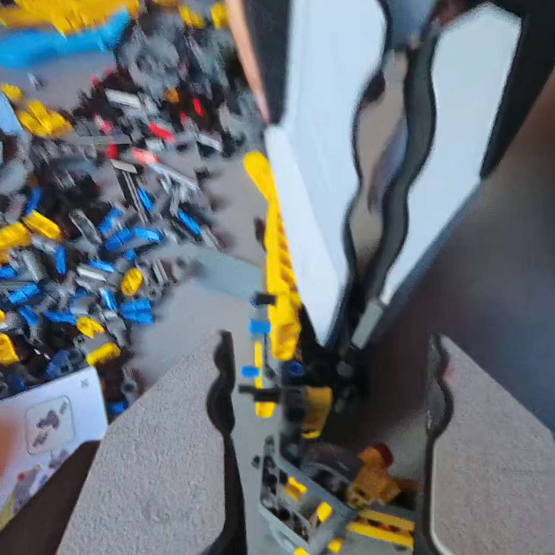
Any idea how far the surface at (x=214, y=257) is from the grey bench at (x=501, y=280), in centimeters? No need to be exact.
Straight line: 16 centimeters.
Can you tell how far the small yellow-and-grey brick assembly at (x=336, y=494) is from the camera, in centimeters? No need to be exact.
That's 12 centimeters.
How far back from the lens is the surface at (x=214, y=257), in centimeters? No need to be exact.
It's roughly 27 centimeters from the lens.
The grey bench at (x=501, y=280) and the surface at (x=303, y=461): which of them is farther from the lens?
The grey bench at (x=501, y=280) is deeper.
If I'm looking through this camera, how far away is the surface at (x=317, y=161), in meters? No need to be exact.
It's 0.14 meters away.
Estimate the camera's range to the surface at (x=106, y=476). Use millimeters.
81 millimeters or so.
